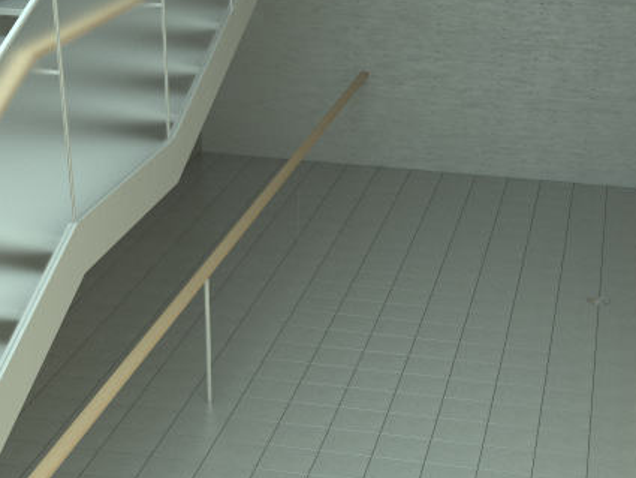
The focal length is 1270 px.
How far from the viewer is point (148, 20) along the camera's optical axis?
24.0 ft

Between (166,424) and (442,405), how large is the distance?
180 cm

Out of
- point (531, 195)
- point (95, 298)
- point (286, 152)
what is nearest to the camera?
point (95, 298)

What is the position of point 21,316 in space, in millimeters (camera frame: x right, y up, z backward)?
(-1272, -323, -5706)

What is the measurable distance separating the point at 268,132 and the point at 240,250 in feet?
9.58

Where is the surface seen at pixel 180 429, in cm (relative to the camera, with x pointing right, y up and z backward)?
(-86, -112, -804)

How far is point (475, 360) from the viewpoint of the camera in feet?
30.2

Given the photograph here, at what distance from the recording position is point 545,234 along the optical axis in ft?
39.2

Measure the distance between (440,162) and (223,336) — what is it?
4822 millimetres

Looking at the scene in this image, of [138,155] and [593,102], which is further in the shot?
[593,102]

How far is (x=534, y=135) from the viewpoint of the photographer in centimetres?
1346

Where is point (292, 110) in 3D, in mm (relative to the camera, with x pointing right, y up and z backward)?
(-251, 1177, -13878)

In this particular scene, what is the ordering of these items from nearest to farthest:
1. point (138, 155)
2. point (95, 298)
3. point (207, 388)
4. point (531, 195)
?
point (138, 155) < point (207, 388) < point (95, 298) < point (531, 195)

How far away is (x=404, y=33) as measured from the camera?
44.2ft

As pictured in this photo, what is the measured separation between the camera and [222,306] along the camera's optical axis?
10064 mm

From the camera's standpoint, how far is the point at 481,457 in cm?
778

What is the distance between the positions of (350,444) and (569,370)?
196cm

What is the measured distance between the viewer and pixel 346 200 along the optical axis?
12743 millimetres

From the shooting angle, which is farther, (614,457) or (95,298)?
(95,298)

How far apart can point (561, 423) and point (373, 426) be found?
4.00ft

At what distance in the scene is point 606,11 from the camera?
13.0m

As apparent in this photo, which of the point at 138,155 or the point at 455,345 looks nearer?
the point at 138,155

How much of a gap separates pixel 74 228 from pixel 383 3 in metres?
7.64
